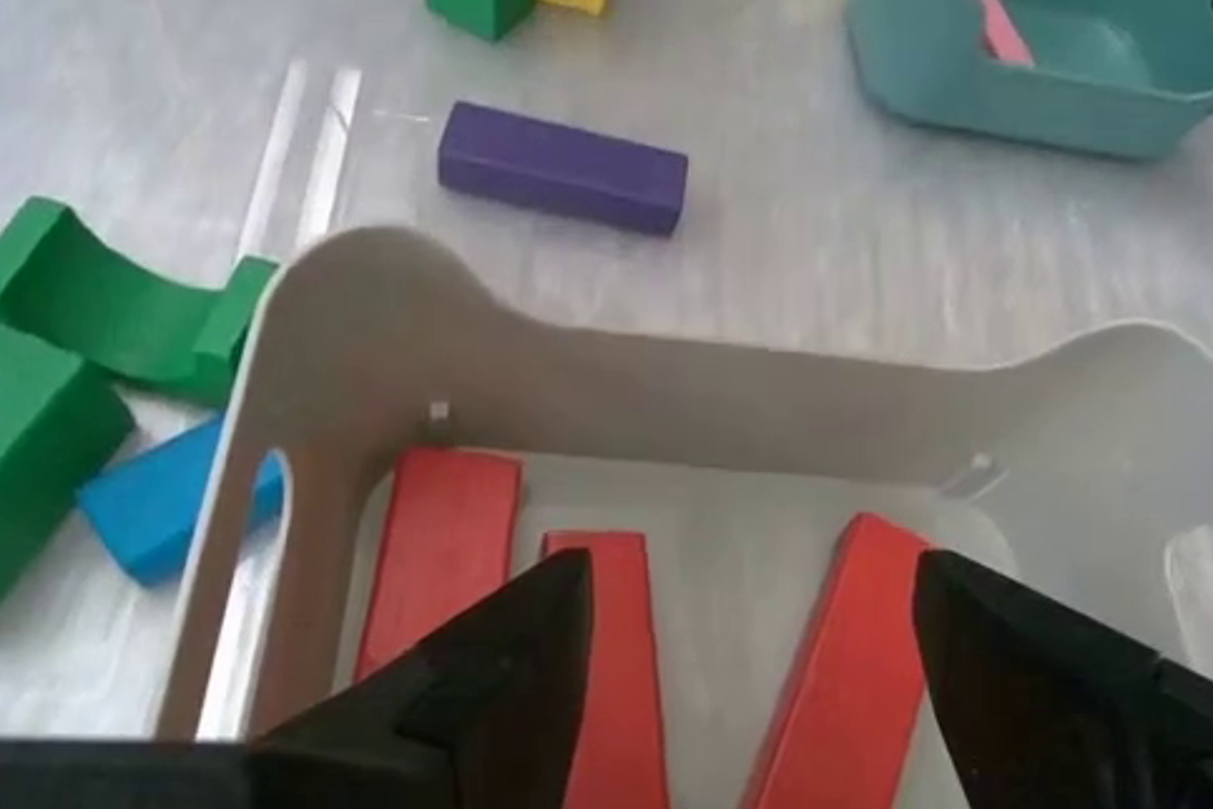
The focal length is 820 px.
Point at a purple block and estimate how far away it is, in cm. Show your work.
Pixel: (551, 167)
Edges: (440, 141), (682, 198)
Size in the image = √((682 - 440)² + (198 - 141)²) = 249 px
Actual size ≈ 7.4 cm
Distance from the camera = focal length · actual size / size in the image = 820 · 7.4 / 249 = 24.4 cm
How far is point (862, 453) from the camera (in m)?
0.214
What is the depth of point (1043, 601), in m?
0.087
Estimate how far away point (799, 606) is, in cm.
20.5
